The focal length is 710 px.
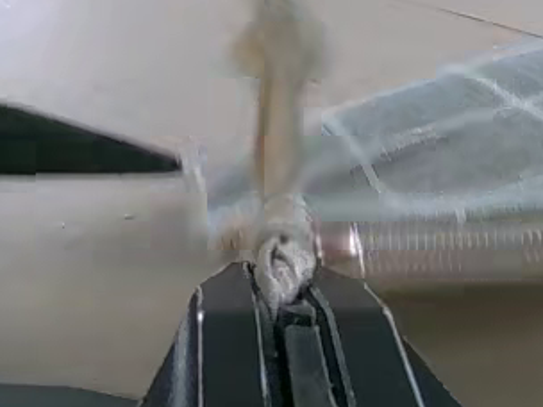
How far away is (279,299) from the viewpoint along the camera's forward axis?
7.8 centimetres

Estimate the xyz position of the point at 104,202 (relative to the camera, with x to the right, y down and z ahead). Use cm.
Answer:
(-5.4, 0.0, 22.5)

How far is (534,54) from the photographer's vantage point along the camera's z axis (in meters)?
0.20

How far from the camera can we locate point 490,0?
0.28 m

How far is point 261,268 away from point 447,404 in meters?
0.03

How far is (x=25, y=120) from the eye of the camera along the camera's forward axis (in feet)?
0.46

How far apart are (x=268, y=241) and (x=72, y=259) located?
131 mm

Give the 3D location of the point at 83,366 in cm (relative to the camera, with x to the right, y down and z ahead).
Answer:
(-4.8, 4.2, 17.5)

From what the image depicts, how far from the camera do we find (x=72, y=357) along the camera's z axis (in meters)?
0.18

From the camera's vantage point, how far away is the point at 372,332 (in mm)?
74

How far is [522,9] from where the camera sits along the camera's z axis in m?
0.27

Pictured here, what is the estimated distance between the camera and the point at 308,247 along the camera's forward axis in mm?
93

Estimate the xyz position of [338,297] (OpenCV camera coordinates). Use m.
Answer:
(0.007, 0.011, 0.080)

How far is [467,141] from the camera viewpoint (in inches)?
6.35
